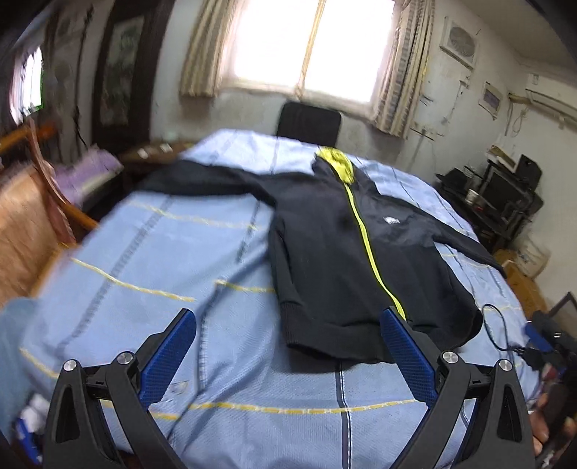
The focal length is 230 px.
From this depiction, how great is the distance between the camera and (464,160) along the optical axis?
4.737 feet

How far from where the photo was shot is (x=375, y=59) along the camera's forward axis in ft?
3.859

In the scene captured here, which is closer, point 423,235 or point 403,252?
point 403,252

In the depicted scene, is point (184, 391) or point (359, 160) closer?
point (184, 391)

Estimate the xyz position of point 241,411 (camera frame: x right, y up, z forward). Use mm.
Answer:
(-41, -150, 148)

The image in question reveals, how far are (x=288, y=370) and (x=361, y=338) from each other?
84 millimetres

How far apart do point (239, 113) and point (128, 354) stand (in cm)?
169.3

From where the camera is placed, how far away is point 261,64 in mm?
1269

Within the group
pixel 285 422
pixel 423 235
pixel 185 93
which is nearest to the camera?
pixel 285 422

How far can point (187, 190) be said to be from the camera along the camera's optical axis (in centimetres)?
39.9

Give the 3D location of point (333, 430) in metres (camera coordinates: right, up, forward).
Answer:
(0.040, -0.173, 0.144)

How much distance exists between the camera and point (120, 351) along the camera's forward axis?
0.512 feet

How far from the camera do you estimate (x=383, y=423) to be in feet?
0.493

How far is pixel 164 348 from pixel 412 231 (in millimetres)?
504

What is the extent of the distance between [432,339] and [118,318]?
38.0 cm

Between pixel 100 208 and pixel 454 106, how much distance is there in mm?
2690

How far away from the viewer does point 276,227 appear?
326 millimetres

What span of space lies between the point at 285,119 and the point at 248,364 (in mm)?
1542

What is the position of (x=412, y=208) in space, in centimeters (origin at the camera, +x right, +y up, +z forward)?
(34.4, 7.4, 56.3)

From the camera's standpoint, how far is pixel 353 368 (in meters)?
0.204

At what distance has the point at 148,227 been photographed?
310 millimetres

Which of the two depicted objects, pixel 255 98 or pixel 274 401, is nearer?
pixel 274 401

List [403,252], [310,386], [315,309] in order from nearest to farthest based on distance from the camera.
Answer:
[310,386]
[315,309]
[403,252]
